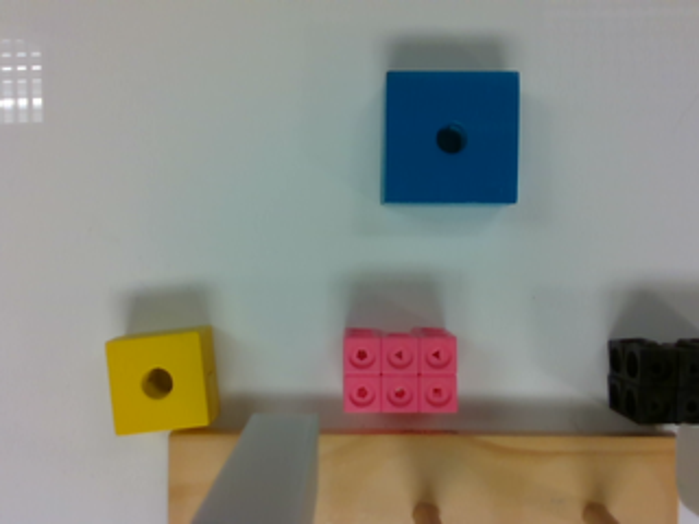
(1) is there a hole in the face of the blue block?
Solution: Yes, near the middle.
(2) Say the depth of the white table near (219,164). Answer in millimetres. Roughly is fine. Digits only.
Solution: 378
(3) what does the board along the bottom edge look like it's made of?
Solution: It looks like light-coloured wood.
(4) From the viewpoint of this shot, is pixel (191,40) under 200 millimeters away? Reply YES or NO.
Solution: NO
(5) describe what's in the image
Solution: A blue block, a yellow block, a cluster of pink cubes and some black cubes on a white surface, with a wooden piece and parts of a gripper at the bottom.
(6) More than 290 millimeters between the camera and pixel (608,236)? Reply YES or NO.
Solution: YES
